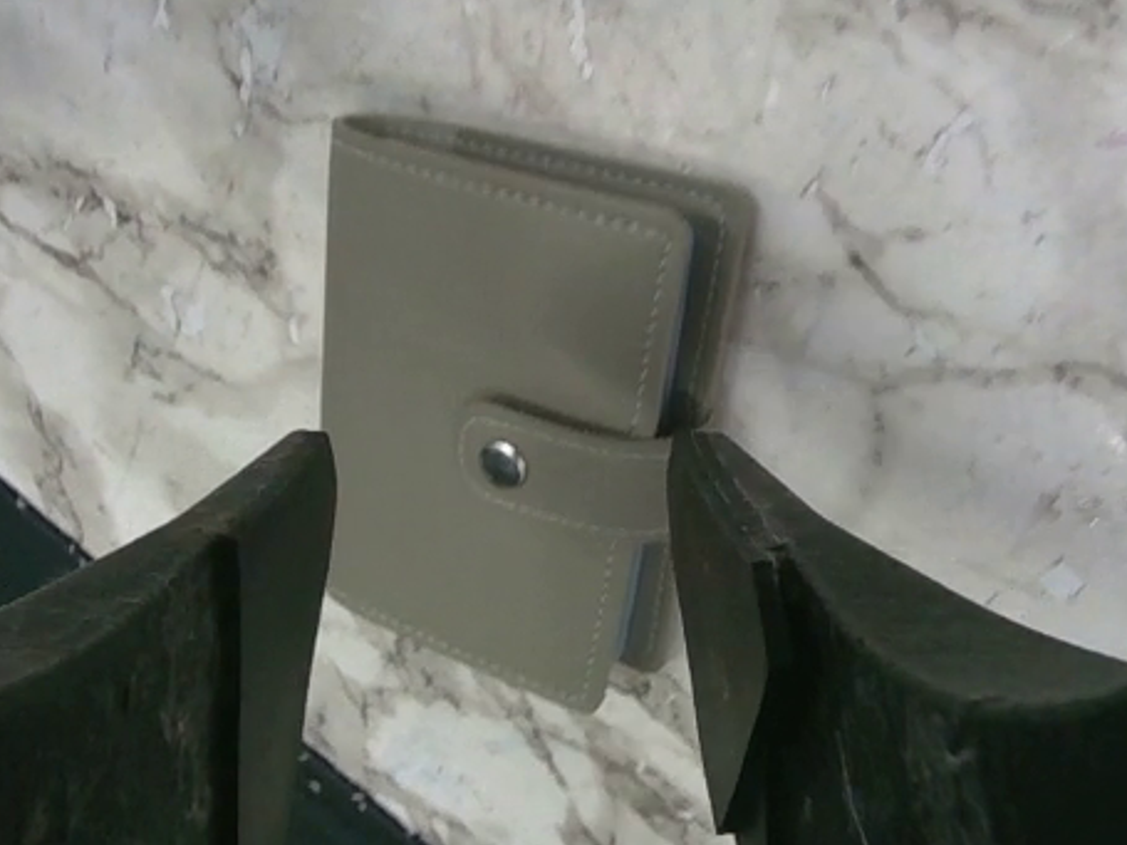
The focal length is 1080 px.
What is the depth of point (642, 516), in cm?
19.2
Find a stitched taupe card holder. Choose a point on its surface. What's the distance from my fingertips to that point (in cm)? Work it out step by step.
Where the fingertips would meet: pixel (503, 449), depth ≈ 14.9 cm
Stitched taupe card holder: pixel (533, 261), depth ≈ 19.0 cm
Ahead = object depth - fingertip depth = 19.0 - 14.9 = 4.1 cm
Right of the fingertips ≈ 0.3 cm
Down from the fingertips ≈ -2.8 cm
Total distance = √(ahead² + right² + down²) = √(4.1² + 0.3² + (-2.8)²) = 5.0 cm
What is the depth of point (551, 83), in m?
0.20
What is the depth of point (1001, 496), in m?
0.19
